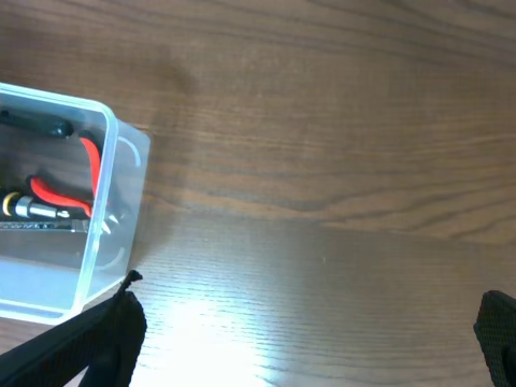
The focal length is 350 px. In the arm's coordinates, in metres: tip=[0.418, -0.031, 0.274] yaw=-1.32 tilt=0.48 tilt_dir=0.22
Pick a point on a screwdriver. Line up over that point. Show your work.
Screwdriver: pixel (48, 125)
Spot straight below the gripper: (303, 237)
Error right in the picture ≈ -0.263 m
Error up in the picture ≈ 0.114 m
Picture right, in the arm's axes = (cos(yaw), sin(yaw)) = (cos(-1.32), sin(-1.32)) = (0.248, -0.969)
Picture up, in the arm's axes = (-sin(yaw), cos(yaw)) = (0.969, 0.248)
Move = error right · picture right + error up · picture up = -0.263 · (0.248, -0.969) + 0.114 · (0.969, 0.248) = (0.045, 0.283) m
Target = tip + move = (0.418, -0.031) + (0.045, 0.283) = (0.463, 0.252) m
Distance to move = √(0.045² + 0.283²) = 0.287 m
Lined up to begin with (within 0.02 m)? 0.287 ≥ 0.02, so no
